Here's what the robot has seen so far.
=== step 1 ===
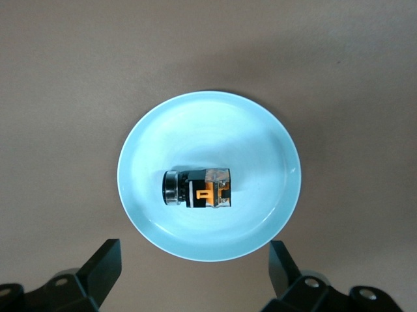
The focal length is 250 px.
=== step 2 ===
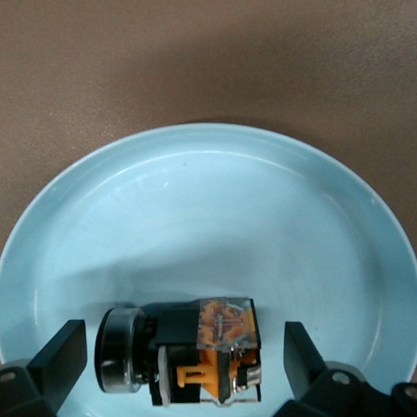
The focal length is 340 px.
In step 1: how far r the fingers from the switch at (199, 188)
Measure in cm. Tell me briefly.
The switch at (199, 188) lies roughly 8.2 cm from the fingertips.
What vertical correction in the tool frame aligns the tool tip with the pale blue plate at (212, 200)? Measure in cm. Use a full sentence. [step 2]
In the eye-in-hand camera, the up/down gap between the gripper's aim and the pale blue plate at (212, 200) is 6.9 cm up.
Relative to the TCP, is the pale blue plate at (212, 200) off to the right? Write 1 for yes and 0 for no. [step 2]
1
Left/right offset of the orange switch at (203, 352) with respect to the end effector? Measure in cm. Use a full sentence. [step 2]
Measured left/right from the fingertips, the orange switch at (203, 352) sits 0.9 cm right.
